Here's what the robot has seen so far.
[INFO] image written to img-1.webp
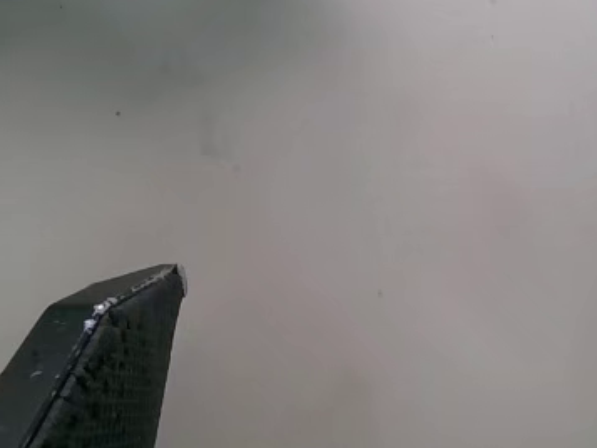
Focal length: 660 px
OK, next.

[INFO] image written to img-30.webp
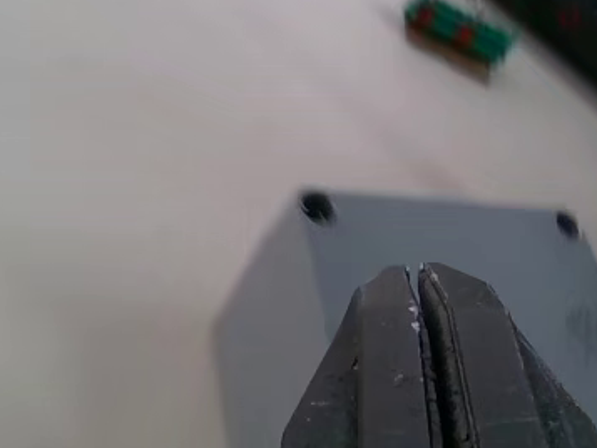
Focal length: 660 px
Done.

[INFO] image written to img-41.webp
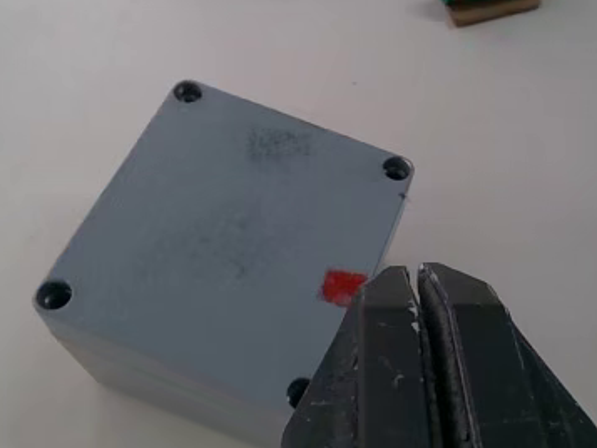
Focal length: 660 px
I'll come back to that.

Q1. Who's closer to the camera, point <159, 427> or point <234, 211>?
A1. point <234, 211>

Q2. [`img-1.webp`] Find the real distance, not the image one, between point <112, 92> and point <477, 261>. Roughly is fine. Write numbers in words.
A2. nine centimetres

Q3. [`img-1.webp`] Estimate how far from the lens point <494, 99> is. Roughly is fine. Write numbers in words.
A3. eighteen centimetres

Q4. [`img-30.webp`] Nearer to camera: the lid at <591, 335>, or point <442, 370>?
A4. point <442, 370>

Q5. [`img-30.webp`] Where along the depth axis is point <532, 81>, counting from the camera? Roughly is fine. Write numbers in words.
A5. thirty centimetres

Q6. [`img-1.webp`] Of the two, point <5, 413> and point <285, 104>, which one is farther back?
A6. point <285, 104>

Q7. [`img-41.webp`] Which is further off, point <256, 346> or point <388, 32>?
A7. point <388, 32>

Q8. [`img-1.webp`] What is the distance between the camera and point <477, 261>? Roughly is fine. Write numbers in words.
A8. sixteen centimetres

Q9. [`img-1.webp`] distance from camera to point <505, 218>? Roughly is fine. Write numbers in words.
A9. seventeen centimetres

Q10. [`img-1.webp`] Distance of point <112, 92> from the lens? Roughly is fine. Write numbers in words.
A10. thirteen centimetres

